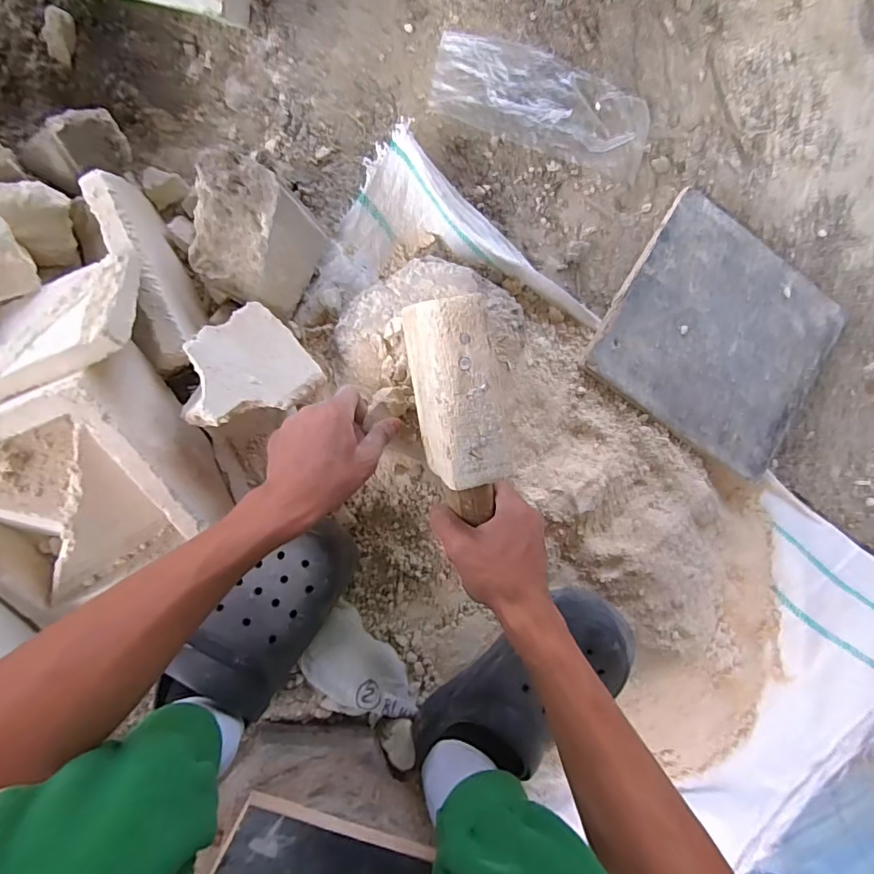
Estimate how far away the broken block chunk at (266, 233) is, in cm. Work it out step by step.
Edges: (242, 154), (242, 304)
Physical size ≈ 14.0 cm
Apparent size = 304 - 154 = 150 px
Focal length ≈ 480 px
Distance from the camera = focal length · physical size / apparent size = 480 · 14.0 / 150 = 44.8 cm
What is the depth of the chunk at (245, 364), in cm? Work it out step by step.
Edges: (192, 367), (320, 367)
Physical size ≈ 11.5 cm
Apparent size = 320 - 192 = 128 px
Distance from the camera = focal length · physical size / apparent size = 480 · 11.5 / 128 = 43.1 cm
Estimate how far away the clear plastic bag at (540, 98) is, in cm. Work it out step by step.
Edges: (435, 61), (647, 139)
Physical size ≈ 24.4 cm
Apparent size = √((647 - 435)² + (139 - 61)²) = 226 px
Distance from the camera = focal length · physical size / apparent size = 480 · 24.4 / 226 = 51.8 cm
